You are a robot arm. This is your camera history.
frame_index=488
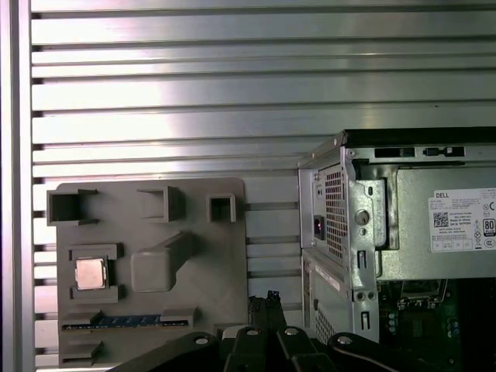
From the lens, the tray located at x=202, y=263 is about 35.7 cm away.
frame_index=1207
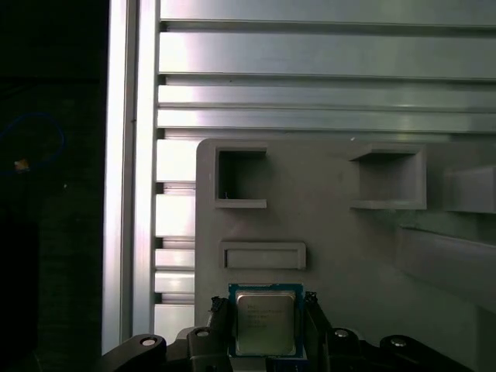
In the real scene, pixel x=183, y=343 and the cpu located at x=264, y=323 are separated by 4.6 cm, point to point.
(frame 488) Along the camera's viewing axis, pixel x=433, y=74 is 37.4 cm out.
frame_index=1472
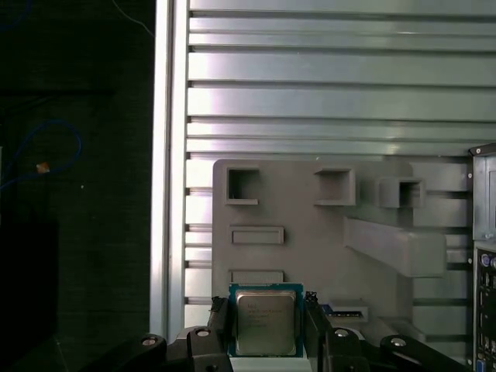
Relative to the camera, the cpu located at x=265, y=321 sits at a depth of 15.0 cm.
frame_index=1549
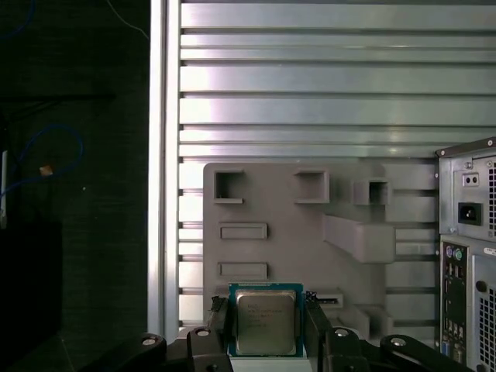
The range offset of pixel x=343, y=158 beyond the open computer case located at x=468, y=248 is 6.1 cm.
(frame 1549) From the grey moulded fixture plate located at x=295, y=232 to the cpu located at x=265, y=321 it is 23.0 cm.
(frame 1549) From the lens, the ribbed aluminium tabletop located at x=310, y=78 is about 37.9 cm away.
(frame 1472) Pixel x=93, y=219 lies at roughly 120.0 cm from the camera.
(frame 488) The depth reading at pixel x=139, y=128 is 36.7 cm.
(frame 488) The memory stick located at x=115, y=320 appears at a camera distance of 34.0 cm.
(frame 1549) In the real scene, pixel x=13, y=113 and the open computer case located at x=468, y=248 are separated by 149.7 cm, point to point.
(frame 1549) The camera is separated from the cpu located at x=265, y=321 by 14.4 cm.
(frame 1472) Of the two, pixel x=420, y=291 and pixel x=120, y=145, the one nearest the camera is pixel x=420, y=291.
